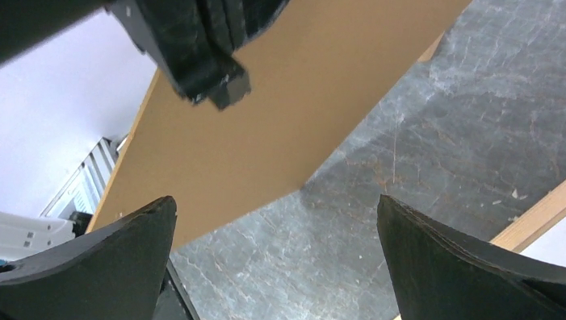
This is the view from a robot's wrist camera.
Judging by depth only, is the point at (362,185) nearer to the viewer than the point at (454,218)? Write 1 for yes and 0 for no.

0

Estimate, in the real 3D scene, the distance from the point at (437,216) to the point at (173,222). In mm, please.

301mm

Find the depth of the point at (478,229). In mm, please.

341mm

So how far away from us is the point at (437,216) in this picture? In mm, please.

364mm

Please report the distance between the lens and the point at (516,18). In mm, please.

395mm

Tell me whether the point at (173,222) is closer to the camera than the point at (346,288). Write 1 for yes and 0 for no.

1

